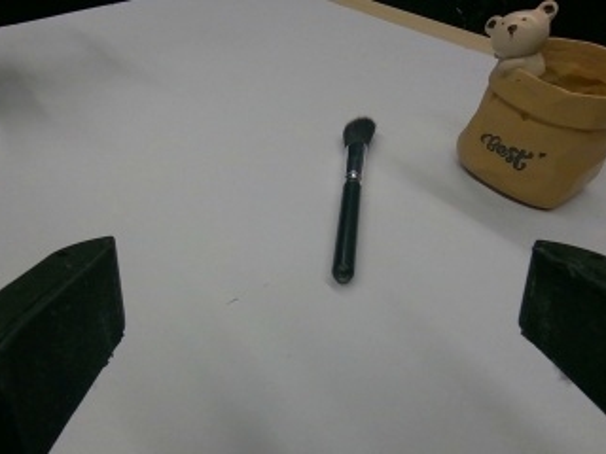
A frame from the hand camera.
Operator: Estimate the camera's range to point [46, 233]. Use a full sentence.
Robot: Point [46, 233] has a depth from the camera of 9.6 inches.
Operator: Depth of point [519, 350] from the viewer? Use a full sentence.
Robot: The camera sees point [519, 350] at a depth of 7.6 inches.
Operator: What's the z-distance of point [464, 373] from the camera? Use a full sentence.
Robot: Relative to the camera, point [464, 373] sits at a depth of 7.3 inches.
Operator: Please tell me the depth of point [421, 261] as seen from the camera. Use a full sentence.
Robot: From where the picture was taken, point [421, 261] is about 9.1 inches away.
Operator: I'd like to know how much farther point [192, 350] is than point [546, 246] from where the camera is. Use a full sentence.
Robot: Measured from the camera, point [192, 350] sits behind point [546, 246] by 4.1 inches.
